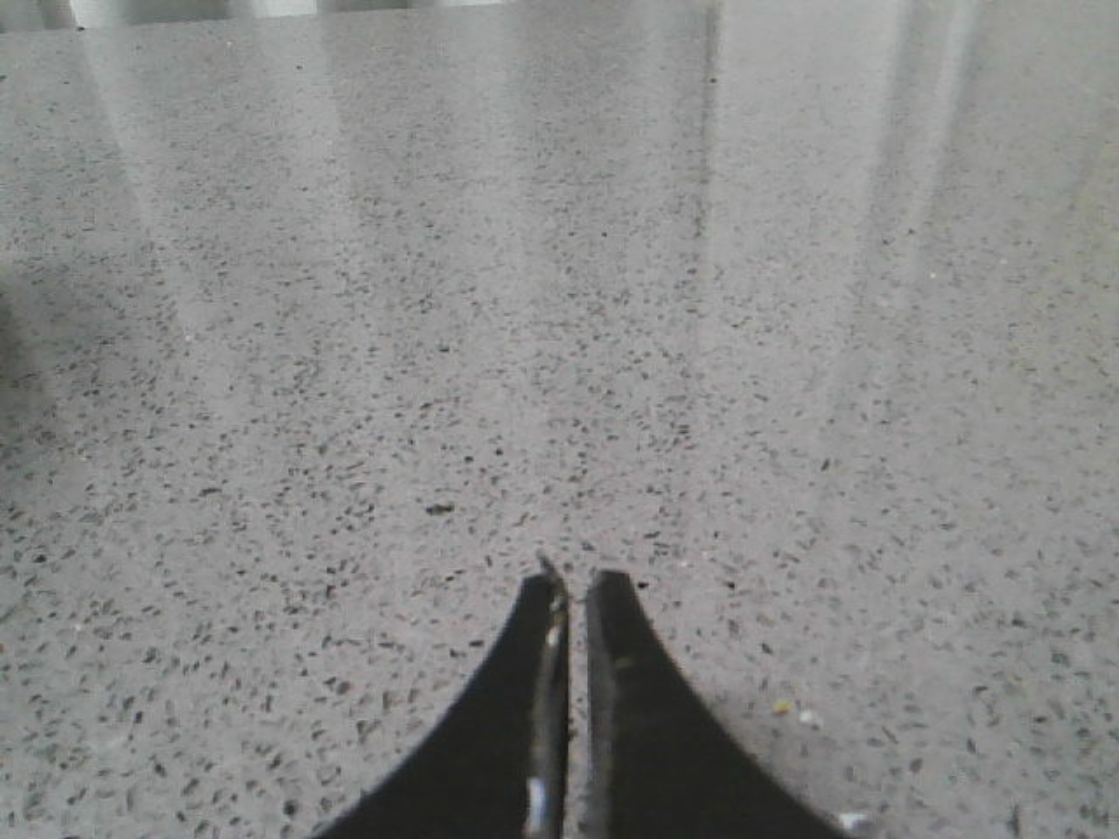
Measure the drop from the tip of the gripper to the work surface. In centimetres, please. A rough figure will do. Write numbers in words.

four centimetres

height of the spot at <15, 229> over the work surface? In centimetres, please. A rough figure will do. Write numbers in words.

zero centimetres

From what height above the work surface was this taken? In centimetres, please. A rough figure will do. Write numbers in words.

thirteen centimetres

